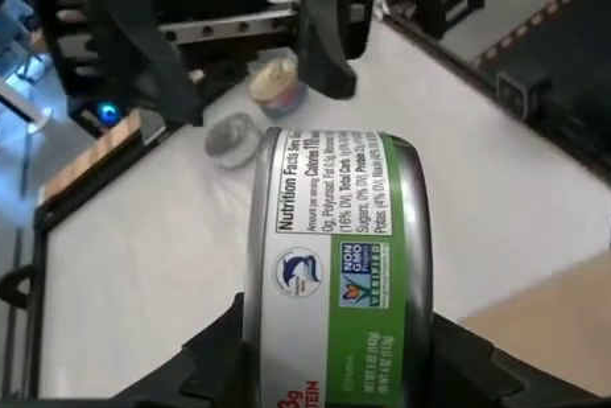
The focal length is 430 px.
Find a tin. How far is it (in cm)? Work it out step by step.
Position in the image: (339, 255)
Opposite edges: (246, 290), (431, 301)
Size in the image = sqrt((431 - 246)^2 + (301 - 290)^2) = 185 px
Real size: about 3.2 cm
Depth = focal length * real size / size in the image = 430 * 3.2 / 185 = 7.4 cm
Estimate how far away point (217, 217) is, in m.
0.625
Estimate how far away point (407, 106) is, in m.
0.547
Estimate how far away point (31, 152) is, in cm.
338.4
